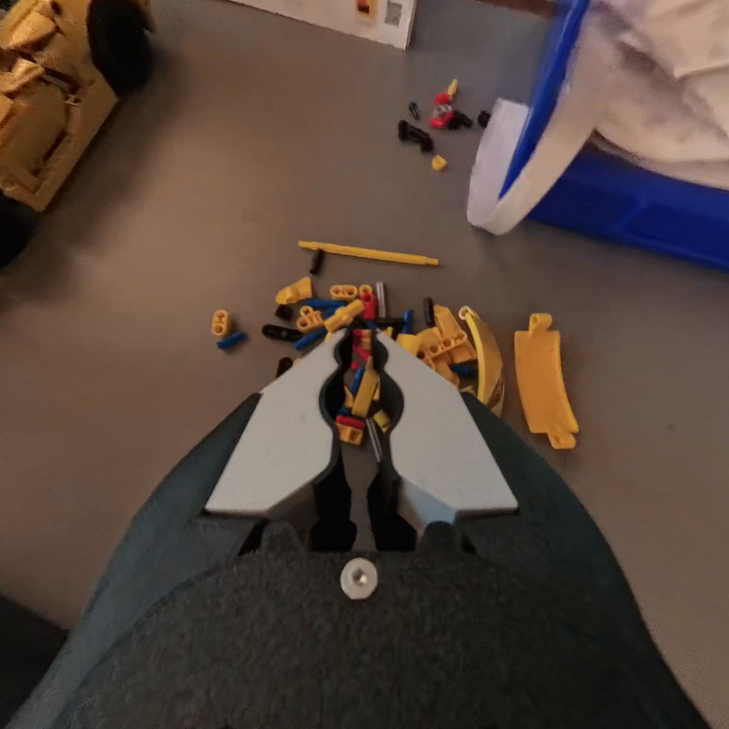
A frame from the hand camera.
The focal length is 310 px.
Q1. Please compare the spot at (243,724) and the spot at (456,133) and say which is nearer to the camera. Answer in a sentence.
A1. That's the spot at (243,724).

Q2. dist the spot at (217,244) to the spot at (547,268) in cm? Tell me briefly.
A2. Estimated: 20.9 centimeters.

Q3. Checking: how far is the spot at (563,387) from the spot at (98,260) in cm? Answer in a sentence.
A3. It's about 28.6 centimeters.

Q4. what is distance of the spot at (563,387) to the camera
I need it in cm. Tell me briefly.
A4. Depth: 16.6 centimeters.

